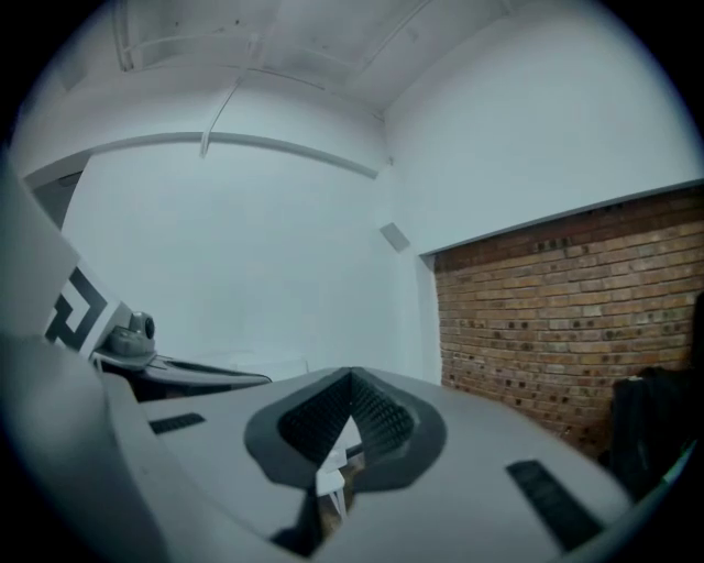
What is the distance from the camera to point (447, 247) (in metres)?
0.983

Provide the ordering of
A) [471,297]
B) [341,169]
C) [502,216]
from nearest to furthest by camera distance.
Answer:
[502,216] → [471,297] → [341,169]

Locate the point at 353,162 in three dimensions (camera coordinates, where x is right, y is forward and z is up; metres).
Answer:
(0.006, 1.091, 0.899)

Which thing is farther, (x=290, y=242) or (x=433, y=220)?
(x=433, y=220)

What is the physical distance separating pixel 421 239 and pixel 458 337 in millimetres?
734

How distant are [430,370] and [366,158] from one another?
1.718m

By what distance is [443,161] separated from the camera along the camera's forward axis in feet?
2.950

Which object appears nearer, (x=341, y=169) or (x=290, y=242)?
(x=290, y=242)

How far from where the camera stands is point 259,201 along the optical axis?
796mm

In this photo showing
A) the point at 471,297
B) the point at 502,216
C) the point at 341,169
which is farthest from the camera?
the point at 341,169

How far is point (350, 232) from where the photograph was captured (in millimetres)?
1072

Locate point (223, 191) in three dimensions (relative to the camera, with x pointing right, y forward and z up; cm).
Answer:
(-69.4, 69.9, 48.6)

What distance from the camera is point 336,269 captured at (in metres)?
0.988

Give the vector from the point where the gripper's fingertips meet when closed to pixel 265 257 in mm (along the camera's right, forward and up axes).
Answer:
(-440, 686, 177)

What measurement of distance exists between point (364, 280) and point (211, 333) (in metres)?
0.900

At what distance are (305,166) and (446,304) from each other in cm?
137.3

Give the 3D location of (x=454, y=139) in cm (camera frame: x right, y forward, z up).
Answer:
(67.7, 79.8, 95.0)

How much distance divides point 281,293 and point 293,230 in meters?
0.354

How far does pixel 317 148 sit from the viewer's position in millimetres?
947

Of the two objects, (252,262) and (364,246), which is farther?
(364,246)

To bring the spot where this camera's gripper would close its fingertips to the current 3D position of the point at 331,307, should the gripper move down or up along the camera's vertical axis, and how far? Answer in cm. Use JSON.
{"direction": "down", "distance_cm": 9.3}

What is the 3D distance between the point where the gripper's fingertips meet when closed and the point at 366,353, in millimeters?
1005

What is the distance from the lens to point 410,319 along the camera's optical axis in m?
1.136

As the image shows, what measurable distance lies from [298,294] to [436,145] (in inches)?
54.02

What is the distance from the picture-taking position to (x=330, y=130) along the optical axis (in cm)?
102.6

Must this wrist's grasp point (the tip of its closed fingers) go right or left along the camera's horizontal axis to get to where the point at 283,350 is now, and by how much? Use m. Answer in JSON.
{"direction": "left", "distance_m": 0.347}

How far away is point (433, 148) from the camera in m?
0.946
